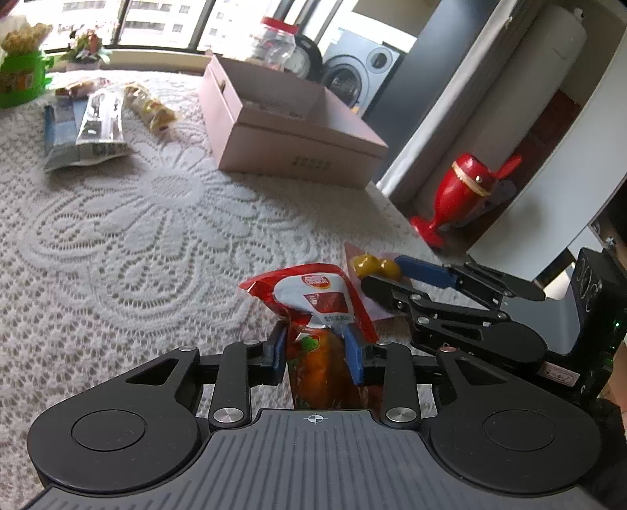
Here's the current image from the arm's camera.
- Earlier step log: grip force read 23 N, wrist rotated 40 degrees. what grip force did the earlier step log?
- The logged grip force was 23 N.
- Calculate the distance from the spot at x=240, y=233 to the red-and-white snack pouch @ x=313, y=310. Reply in plain English.
- Looks like 9.8 cm.
- which is deeper the spot at x=476, y=475 or the spot at x=361, y=104
Reply in plain English.
- The spot at x=361, y=104 is further.
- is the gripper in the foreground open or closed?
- Partly open, around a packet
- What is the distance between the camera and the spot at x=240, y=233? Reply in plain English.
- It's 22.0 cm away.
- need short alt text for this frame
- Robot grippers handling snack packets indoors
- Which is at less depth: the spot at x=320, y=381 or the red-and-white snack pouch @ x=313, y=310? Reply in plain English.
- Closer: the spot at x=320, y=381
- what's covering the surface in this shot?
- It's covered by a white lace-style cloth with a floral pattern.
